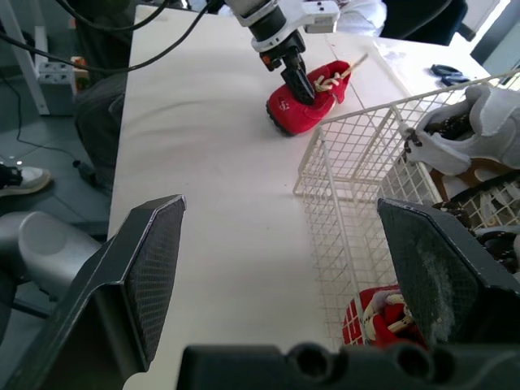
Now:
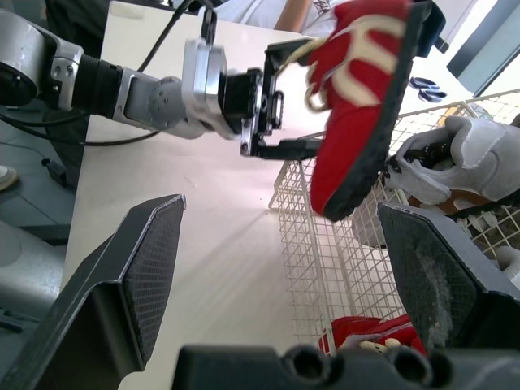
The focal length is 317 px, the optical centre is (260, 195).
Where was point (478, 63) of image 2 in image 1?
[504, 49]
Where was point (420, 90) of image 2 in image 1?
[442, 78]
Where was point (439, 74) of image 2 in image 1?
[462, 61]
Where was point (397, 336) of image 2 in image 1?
hidden
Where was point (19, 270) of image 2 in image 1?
[63, 256]
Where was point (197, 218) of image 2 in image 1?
[225, 202]
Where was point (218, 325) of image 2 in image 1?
[249, 298]
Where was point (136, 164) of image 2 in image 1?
[167, 153]
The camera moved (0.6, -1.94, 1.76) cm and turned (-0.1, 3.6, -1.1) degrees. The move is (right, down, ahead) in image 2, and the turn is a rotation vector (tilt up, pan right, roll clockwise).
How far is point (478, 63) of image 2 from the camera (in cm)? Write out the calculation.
In image 1: (504, 49)
Lens distortion: small
Without the rotation = (504, 49) rotated by (0.1, -3.6, 1.1) degrees = (476, 59)
Parallax in y = 59 - 63 = -4 px, too small to triangulate
Depth ≈ 99.9 cm
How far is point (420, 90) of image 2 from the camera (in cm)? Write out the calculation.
In image 1: (442, 78)
Lens distortion: small
Without the rotation = (442, 78) rotated by (0.1, -3.6, 1.1) degrees = (419, 84)
Parallax in y = 84 - 90 = -6 px, too small to triangulate
Depth ≈ 65.2 cm
